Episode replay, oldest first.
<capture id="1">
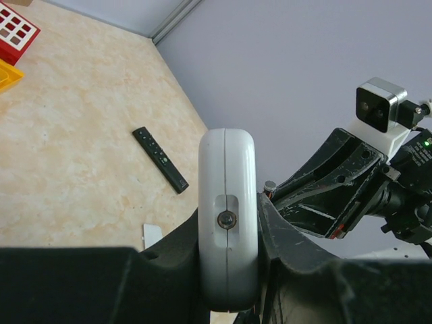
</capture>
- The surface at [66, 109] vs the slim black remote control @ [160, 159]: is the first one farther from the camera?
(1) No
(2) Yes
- (1) No
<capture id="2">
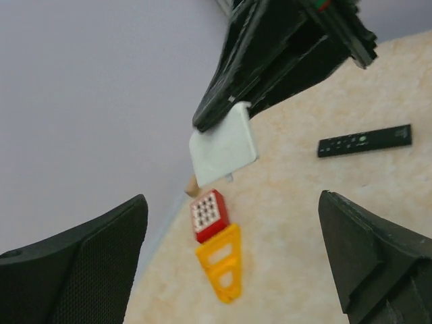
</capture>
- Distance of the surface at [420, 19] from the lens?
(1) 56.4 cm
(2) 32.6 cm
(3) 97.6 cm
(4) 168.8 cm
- (1) 56.4 cm
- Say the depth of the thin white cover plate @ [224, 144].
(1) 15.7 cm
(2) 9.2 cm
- (1) 15.7 cm
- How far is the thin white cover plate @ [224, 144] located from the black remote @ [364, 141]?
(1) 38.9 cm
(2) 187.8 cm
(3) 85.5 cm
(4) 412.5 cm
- (1) 38.9 cm
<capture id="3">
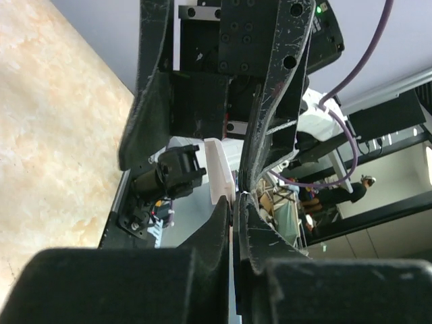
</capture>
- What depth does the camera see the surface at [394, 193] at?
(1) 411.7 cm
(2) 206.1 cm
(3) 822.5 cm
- (1) 411.7 cm
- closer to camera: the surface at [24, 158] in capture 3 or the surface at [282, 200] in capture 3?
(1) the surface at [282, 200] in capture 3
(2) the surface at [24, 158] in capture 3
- (2) the surface at [24, 158] in capture 3
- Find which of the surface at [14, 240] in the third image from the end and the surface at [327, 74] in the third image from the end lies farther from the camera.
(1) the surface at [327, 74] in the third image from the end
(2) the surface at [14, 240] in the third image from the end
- (1) the surface at [327, 74] in the third image from the end
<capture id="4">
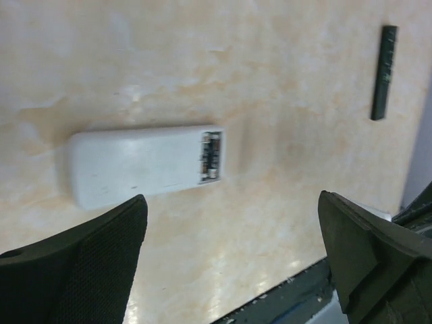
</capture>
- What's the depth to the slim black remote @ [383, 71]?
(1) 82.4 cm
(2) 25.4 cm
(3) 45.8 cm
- (3) 45.8 cm
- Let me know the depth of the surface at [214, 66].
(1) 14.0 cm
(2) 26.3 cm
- (2) 26.3 cm
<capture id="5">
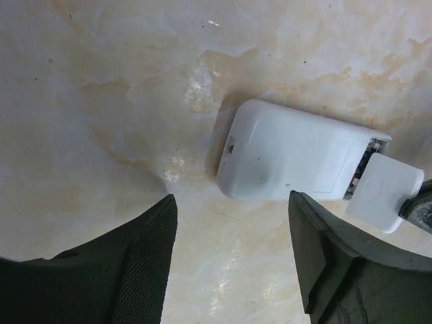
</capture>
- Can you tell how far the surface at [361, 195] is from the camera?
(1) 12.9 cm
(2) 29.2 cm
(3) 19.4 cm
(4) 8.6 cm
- (3) 19.4 cm
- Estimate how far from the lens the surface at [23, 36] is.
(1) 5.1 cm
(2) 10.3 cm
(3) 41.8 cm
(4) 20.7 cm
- (2) 10.3 cm
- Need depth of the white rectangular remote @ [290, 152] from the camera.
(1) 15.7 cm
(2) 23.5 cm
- (1) 15.7 cm
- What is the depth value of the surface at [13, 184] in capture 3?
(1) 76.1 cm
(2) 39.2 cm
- (2) 39.2 cm
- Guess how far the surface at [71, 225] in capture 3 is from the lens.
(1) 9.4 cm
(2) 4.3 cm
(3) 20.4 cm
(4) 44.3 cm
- (4) 44.3 cm
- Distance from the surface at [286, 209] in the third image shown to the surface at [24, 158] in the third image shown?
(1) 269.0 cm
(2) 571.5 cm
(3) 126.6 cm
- (1) 269.0 cm
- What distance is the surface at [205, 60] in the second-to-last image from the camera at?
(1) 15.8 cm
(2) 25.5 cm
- (2) 25.5 cm
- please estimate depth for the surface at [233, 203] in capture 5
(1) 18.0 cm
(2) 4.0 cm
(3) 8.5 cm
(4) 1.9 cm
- (1) 18.0 cm
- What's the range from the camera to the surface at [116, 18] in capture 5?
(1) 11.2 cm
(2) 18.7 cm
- (1) 11.2 cm
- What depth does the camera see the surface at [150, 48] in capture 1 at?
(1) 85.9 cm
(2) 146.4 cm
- (1) 85.9 cm
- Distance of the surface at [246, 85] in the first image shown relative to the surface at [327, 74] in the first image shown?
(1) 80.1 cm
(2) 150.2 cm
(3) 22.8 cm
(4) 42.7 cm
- (3) 22.8 cm
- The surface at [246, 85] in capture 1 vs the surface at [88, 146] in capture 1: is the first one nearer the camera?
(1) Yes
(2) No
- (2) No
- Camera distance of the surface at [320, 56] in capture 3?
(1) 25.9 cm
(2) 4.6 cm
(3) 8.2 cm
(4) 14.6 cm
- (1) 25.9 cm
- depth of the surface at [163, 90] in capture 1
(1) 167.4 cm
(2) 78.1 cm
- (2) 78.1 cm
